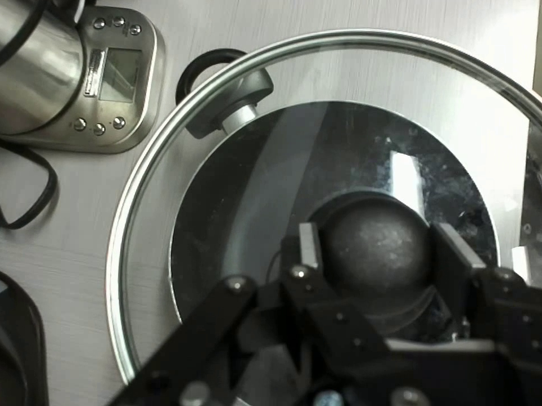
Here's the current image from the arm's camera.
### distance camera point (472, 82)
23.2 centimetres or so.

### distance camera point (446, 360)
9.1 centimetres or so.

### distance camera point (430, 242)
16.5 centimetres or so.

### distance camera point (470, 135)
23.1 centimetres or so.

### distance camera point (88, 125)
47.2 centimetres or so.

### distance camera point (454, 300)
14.0 centimetres or so.

